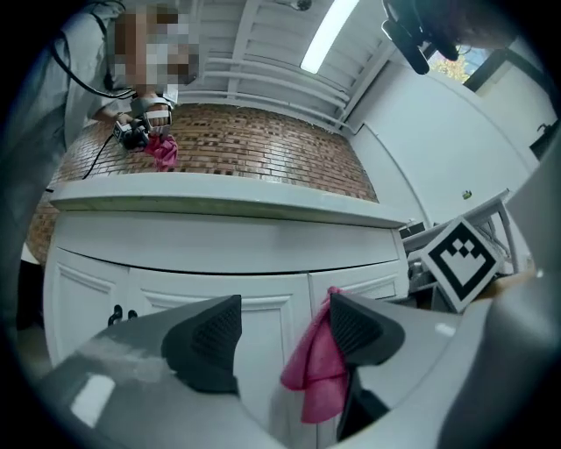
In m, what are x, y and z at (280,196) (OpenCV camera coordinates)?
(-0.004, -0.044, 0.201)

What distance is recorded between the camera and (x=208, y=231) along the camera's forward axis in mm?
188

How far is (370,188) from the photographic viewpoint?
4.082 ft

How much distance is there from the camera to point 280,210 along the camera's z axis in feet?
0.690

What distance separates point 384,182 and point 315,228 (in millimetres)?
1409

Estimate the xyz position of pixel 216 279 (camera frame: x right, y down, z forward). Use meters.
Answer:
(-0.092, 0.076, 0.167)

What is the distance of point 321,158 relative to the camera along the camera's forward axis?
114.7 centimetres

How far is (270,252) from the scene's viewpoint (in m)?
0.206

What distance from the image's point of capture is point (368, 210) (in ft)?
0.852

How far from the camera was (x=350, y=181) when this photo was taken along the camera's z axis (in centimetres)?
115.6

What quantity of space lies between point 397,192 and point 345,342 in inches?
58.18

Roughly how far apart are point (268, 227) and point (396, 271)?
345 mm

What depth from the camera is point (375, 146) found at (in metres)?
1.188

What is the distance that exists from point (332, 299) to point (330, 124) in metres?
2.148

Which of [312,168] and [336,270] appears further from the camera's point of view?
[312,168]

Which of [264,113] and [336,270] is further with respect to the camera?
[264,113]

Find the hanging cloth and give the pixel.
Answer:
(315, 373)

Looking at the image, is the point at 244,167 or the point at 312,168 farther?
the point at 312,168
